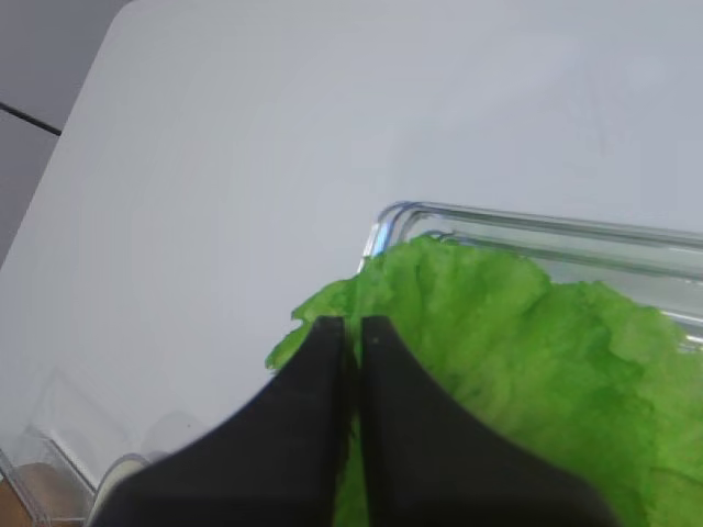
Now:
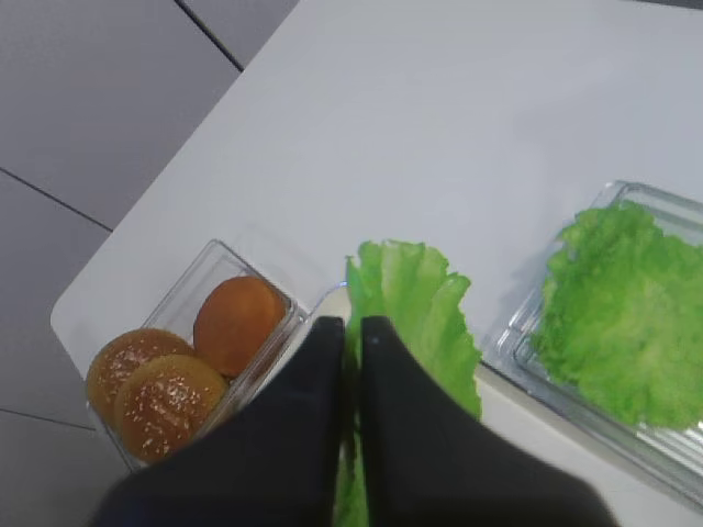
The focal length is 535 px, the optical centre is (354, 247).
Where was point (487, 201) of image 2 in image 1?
[299, 267]
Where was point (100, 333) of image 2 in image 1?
out of view
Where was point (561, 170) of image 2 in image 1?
[381, 192]
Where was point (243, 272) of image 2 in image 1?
[36, 455]
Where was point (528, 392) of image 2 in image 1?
out of view
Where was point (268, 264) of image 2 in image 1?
[70, 430]
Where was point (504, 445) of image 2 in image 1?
on the gripper
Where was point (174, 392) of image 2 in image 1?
out of view
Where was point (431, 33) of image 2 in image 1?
[217, 56]
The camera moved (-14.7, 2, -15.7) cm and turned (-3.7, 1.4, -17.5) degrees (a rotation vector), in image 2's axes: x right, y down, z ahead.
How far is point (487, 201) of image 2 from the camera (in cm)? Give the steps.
In image 1: (299, 267)
Lens distortion: small
Corrected for the turn = (299, 267) rotated by (3.7, -1.4, 17.5) degrees = (288, 213)
Parallax in x = 288 − 487 = -199 px
Pixels from centre = 288 − 354 = -66 px
Depth = (focal length × move right − pixels from centre × move ahead) ÷ parallax = (535 × (-14.7) − (-66) × (-15.7)) ÷ (-199) = (-7864.5 − 1036.2) ÷ (-199) = -8900.7 ÷ (-199) = 44.7 cm
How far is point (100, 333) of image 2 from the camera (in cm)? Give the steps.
In image 1: out of view, so can't triangulate
Depth ≈ 60.8 cm
